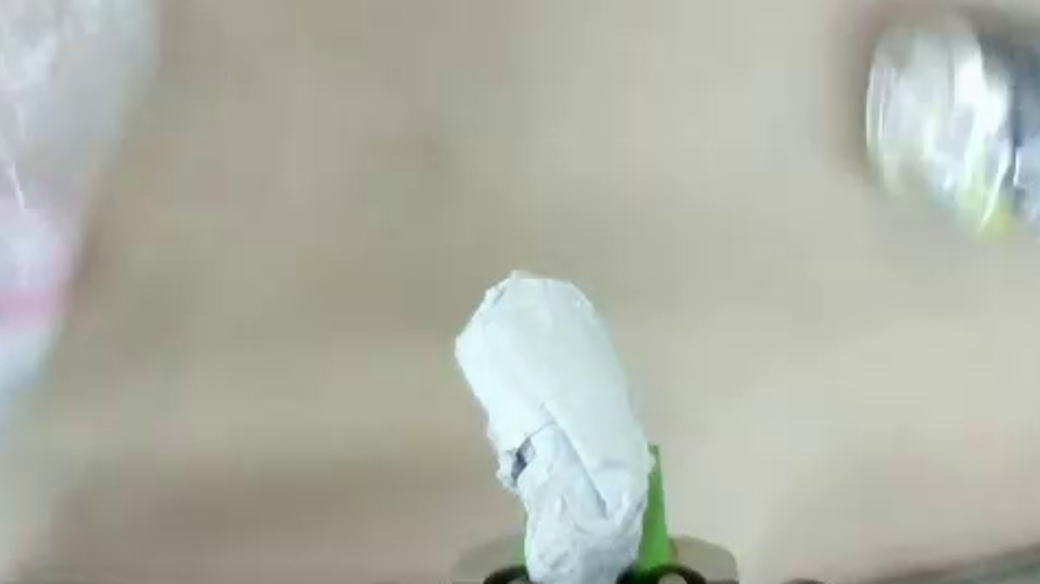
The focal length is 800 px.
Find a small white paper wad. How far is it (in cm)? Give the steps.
Location: (551, 440)
Endpoints: (498, 470), (642, 420)
Size in pixels = √((642 - 498)² + (470 - 420)²) = 152 px
Real size ≈ 2.3 cm
Distance from the camera = focal length · real size / size in pixels = 800 · 2.3 / 152 = 12.1 cm
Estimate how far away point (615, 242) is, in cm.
20.3
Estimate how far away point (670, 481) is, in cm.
24.2
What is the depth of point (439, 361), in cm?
21.7
